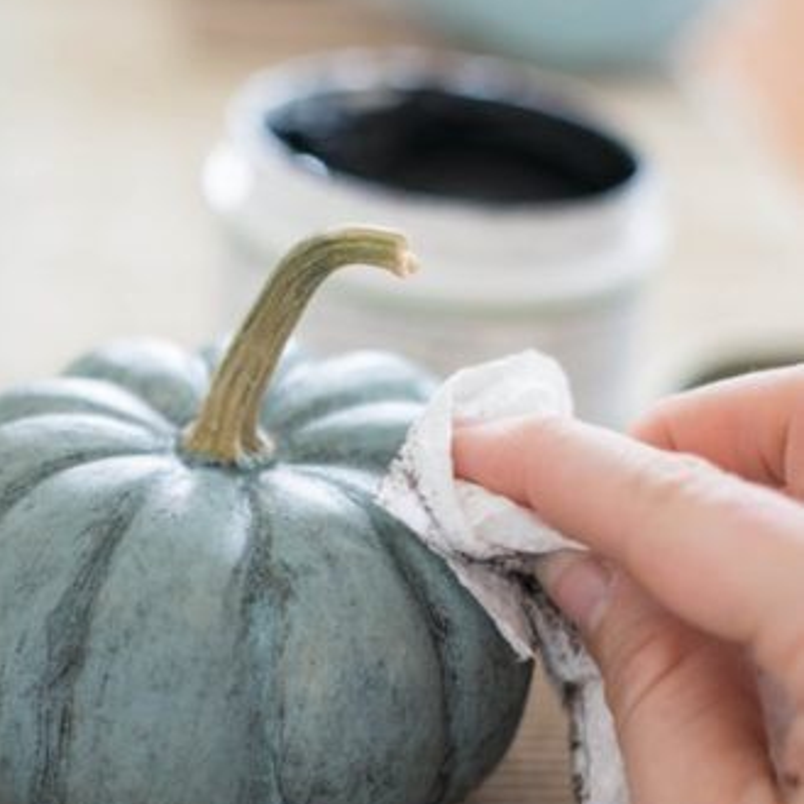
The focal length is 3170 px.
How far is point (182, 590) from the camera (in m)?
0.579
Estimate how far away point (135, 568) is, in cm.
58.2
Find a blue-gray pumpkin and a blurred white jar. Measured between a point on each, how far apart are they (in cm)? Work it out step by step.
Blue-gray pumpkin: pixel (201, 604), depth ≈ 57.8 cm
Blurred white jar: pixel (460, 208), depth ≈ 75.7 cm
Gap across the image ≈ 11.2 cm
Depth gap = 75.7 - 57.8 = 17.9 cm
Distance = √(gap across the image² + depth gap²) = √(11.2² + 17.9²) = 21.1 cm
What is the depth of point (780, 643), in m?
0.536
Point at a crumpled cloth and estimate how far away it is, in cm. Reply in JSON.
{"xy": [507, 553], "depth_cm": 59.4}
